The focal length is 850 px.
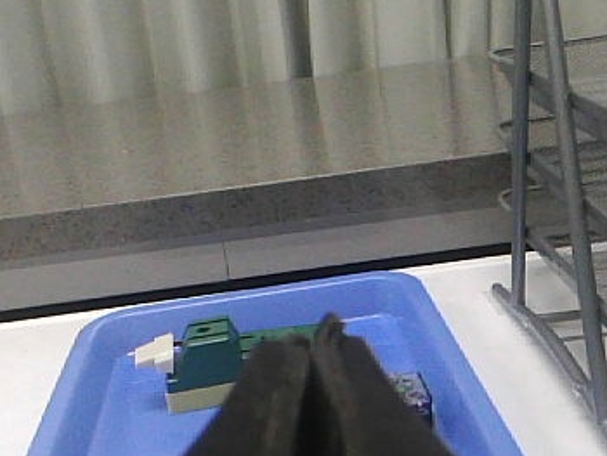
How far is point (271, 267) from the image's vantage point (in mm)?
781

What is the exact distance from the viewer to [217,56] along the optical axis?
1.29 metres

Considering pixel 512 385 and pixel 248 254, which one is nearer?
pixel 512 385

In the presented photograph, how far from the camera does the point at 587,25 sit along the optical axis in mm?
1315

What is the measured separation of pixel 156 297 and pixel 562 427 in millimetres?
404

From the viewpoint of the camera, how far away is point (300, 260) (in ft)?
2.56

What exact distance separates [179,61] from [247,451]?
1.25m

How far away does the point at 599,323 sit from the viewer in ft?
1.51

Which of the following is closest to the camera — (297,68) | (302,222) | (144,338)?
(144,338)

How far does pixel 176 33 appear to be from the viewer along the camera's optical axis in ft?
4.19

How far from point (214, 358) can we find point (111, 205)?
239 millimetres

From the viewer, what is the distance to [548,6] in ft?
1.48

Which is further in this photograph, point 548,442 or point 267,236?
point 267,236

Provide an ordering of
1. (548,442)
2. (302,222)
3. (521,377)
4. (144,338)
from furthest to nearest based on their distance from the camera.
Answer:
(302,222), (144,338), (521,377), (548,442)

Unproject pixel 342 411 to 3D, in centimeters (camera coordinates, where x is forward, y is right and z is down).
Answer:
(9.6, 0.4, 2.0)

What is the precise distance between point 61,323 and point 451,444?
390 millimetres

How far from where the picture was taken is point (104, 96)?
1.28 meters

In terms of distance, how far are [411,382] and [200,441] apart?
43.4 cm

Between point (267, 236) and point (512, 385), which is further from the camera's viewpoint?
point (267, 236)

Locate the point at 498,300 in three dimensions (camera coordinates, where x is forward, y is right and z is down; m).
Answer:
(0.670, 0.153, 0.057)

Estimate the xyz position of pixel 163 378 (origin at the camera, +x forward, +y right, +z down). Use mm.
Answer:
(612, -99, 107)

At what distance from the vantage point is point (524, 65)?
529 millimetres

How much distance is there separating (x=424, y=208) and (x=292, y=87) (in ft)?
1.67
